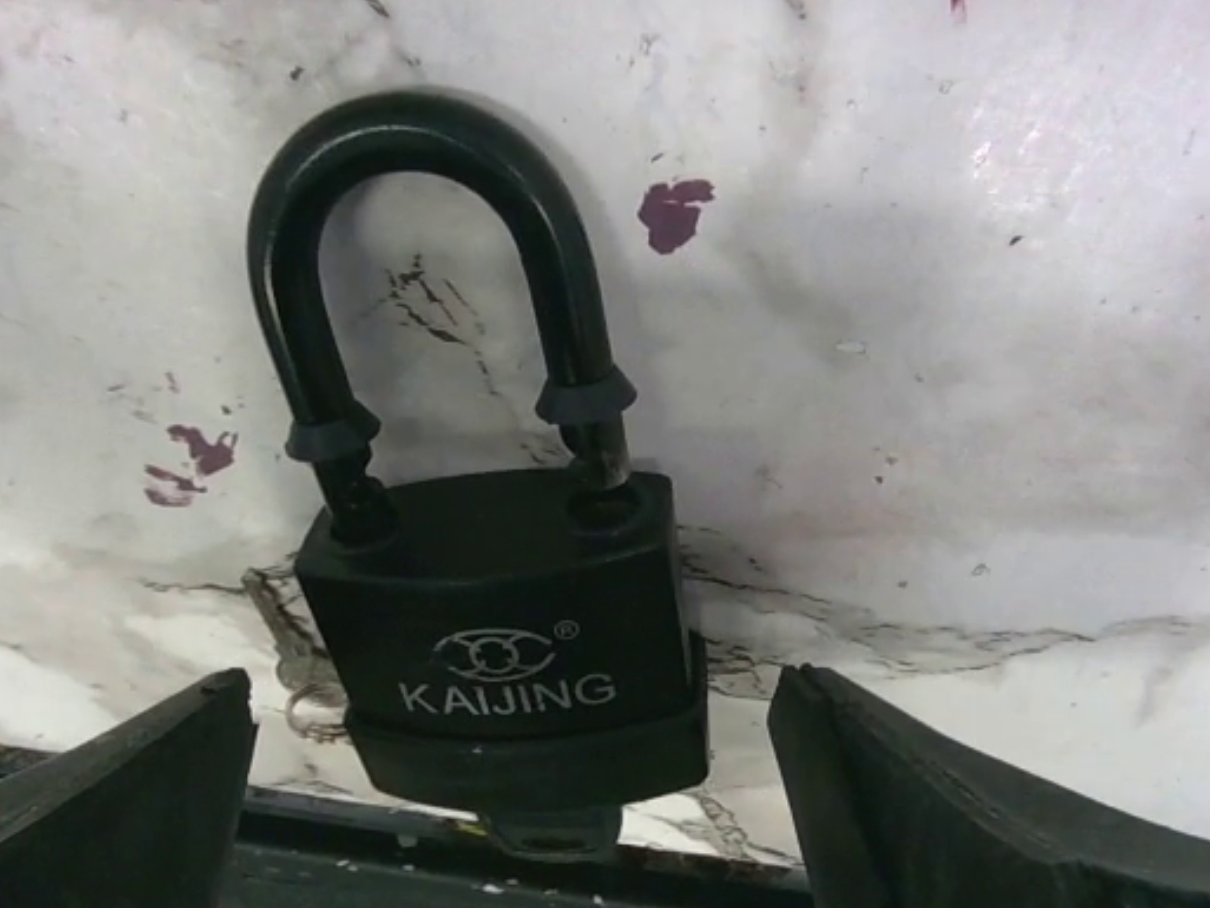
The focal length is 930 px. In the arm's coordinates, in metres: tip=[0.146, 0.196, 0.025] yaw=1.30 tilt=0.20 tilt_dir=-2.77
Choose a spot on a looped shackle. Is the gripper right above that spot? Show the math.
Looped shackle: at (411, 130)
Where the gripper would land: (520, 689)
Error right in the image ≈ -0.007 m
Error up in the image ≈ 0.083 m
Image right, in the arm's axes = (cos(yaw), sin(yaw)) = (cos(1.30), sin(1.30)) = (0.267, 0.964)
Image up, in the arm's axes = (-sin(yaw), cos(yaw)) = (-0.964, 0.267)
Move = error right × image right + error up × image up = -0.007 × (0.267, 0.964) + 0.083 × (-0.964, 0.267) = (-0.082, 0.015) m
Goal = tip + move = (0.146, 0.196) + (-0.082, 0.015) = (0.064, 0.211) m
Length of the move = √((-0.082)² + 0.015²) = 0.083 m
Lined up (within 0.02 m)? 0.083 ≥ 0.02, so no
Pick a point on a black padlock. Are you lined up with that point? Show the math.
Black padlock: at (498, 614)
Where the gripper would land: (520, 689)
Error right in the image ≈ 0.000 m
Error up in the image ≈ 0.025 m
Image right, in the arm's axes = (cos(yaw), sin(yaw)) = (cos(1.30), sin(1.30)) = (0.267, 0.964)
Image up, in the arm's axes = (-sin(yaw), cos(yaw)) = (-0.964, 0.267)
Move = error right × image right + error up × image up = 0.000 × (0.267, 0.964) + 0.025 × (-0.964, 0.267) = (-0.024, 0.007) m
Goal = tip + move = (0.146, 0.196) + (-0.024, 0.007) = (0.122, 0.203) m
Length of the move = √((-0.024)² + 0.007²) = 0.025 m
Lined up (within 0.02 m)? 0.025 ≥ 0.02, so no
